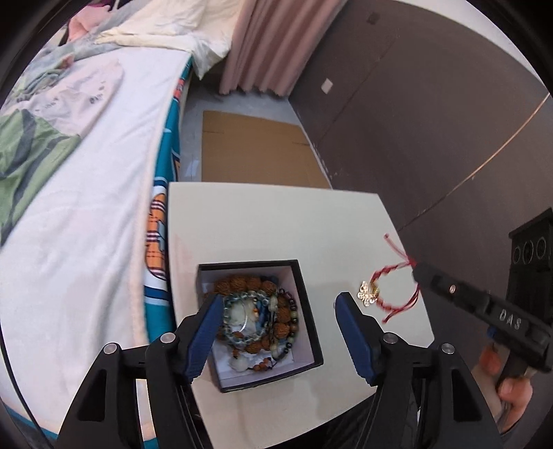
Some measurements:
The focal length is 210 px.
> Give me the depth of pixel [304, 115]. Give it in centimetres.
136.7
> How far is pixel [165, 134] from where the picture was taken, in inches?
12.8
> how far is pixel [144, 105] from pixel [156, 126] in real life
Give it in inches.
3.8
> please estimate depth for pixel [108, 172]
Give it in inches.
9.2
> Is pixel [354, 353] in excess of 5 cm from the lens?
yes
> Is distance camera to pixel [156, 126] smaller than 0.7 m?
yes
